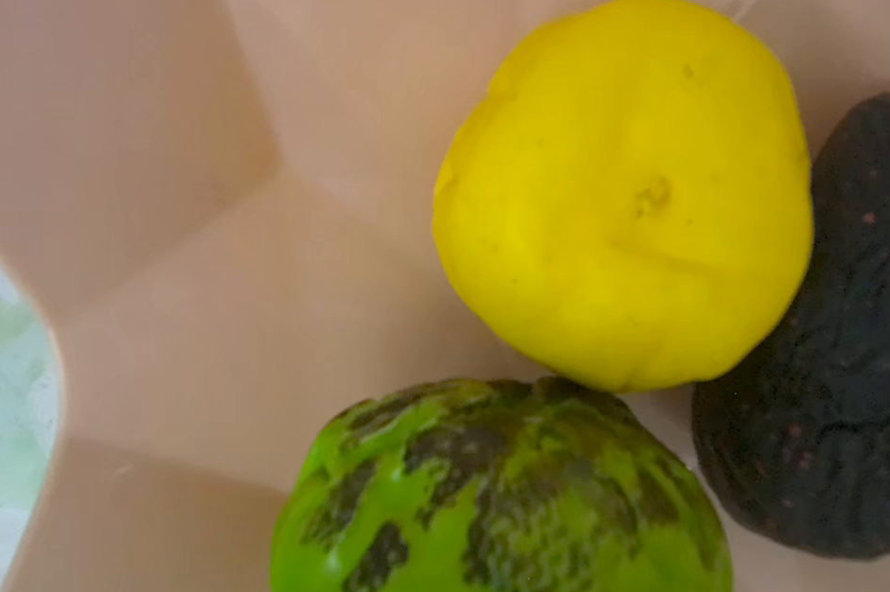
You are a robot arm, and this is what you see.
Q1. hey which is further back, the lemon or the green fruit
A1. lemon

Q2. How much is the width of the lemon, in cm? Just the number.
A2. 5.6

